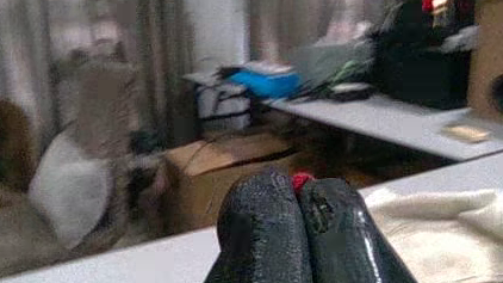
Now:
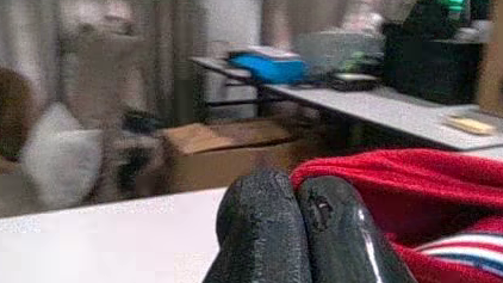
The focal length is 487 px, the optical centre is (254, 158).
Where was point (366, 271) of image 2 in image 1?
on the gripper
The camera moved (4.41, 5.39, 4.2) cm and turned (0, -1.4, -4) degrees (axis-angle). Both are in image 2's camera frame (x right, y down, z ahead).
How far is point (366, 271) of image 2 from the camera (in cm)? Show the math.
Match in image 1: it moves with the camera, so can't triangulate
Depth by eye ≈ 6.5 cm
